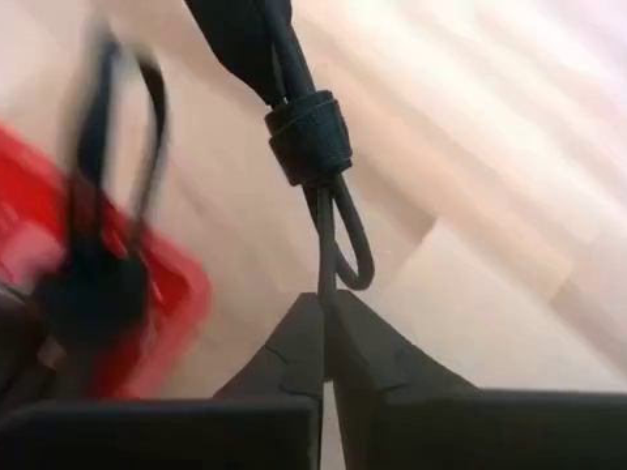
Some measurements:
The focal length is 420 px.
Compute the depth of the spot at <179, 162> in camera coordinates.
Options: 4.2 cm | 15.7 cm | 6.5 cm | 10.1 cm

15.7 cm

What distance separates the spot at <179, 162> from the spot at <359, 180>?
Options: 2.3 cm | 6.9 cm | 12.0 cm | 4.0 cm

6.9 cm

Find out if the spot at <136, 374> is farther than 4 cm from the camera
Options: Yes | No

Yes

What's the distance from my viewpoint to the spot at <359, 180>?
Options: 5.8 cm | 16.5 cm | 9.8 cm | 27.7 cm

16.5 cm

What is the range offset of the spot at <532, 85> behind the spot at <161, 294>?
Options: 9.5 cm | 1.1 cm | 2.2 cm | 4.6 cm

9.5 cm

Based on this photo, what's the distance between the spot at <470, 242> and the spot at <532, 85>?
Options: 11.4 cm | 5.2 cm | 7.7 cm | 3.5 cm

7.7 cm

